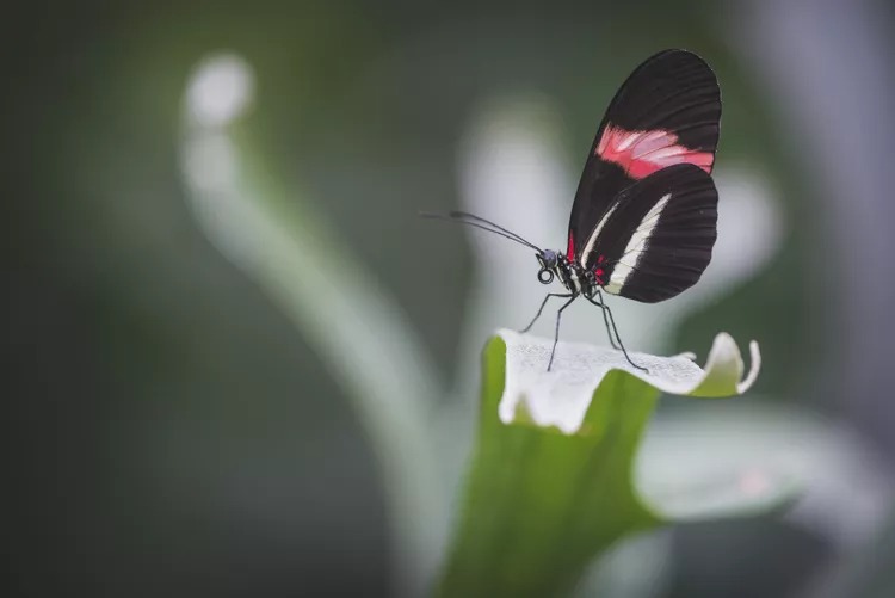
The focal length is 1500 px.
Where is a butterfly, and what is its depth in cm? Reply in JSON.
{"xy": [640, 196], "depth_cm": 22.2}
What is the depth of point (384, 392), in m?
0.256
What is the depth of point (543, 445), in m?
0.208
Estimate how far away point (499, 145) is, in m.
0.321
